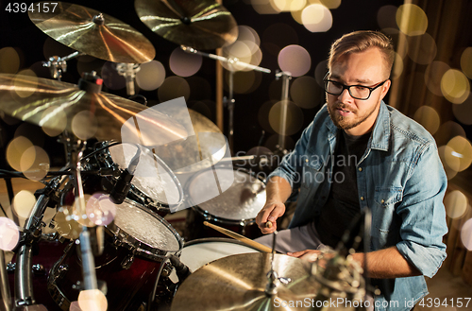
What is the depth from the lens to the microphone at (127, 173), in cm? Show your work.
Opposite edges: (141, 151), (112, 201)
Physical size parallel to the image plane ≈ 18.0 cm
Apparent size = √((141 - 112)² + (201 - 151)²) = 58 px
Focal length ≈ 290 px
Distance from the camera = focal length × physical size / apparent size = 290 × 18.0 / 58 = 90.0 cm
